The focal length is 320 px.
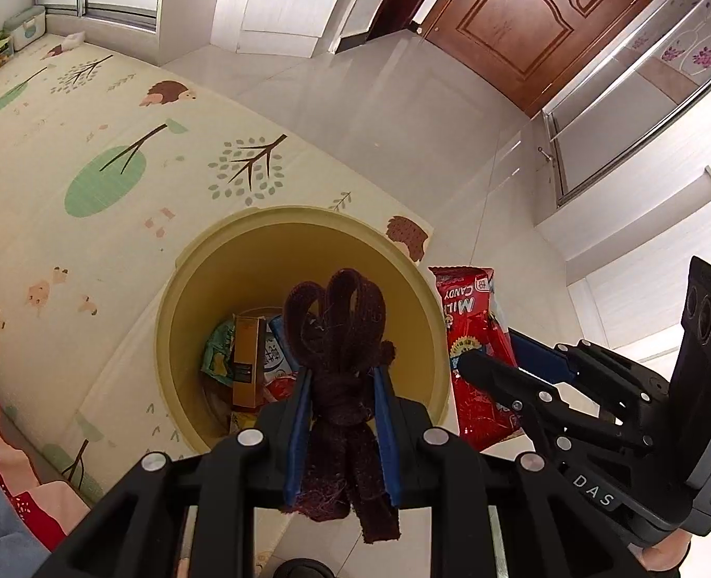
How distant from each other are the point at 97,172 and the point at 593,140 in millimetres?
1589

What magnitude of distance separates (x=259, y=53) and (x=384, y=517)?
122.6cm

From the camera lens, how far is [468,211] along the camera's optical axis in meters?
0.89

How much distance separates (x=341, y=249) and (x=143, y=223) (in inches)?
16.37

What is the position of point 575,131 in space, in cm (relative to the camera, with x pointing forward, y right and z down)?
(108.3, 101.3, -72.5)

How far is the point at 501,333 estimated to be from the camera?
0.16 meters

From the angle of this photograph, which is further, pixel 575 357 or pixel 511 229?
pixel 511 229

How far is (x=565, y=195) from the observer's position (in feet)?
3.13

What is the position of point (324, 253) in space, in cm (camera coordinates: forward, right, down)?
(37.3, -3.6, -4.1)

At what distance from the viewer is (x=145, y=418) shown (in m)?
0.39

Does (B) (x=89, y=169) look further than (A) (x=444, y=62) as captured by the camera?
No

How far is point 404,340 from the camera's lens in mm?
376

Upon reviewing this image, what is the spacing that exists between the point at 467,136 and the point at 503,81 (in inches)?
37.44

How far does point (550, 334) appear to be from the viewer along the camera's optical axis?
2.806 ft

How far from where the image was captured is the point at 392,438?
0.08 meters

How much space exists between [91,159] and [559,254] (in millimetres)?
1497

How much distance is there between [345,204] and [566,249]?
889 millimetres

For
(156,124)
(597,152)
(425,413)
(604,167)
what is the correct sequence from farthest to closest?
(597,152) > (604,167) > (156,124) > (425,413)

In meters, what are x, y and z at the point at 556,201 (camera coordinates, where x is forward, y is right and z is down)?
(0.987, 0.745, -0.326)

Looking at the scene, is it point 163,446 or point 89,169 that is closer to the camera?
point 163,446

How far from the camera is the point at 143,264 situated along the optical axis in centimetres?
47.7

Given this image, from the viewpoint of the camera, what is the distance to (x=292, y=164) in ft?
2.27

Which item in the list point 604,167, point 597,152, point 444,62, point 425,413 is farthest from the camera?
point 444,62
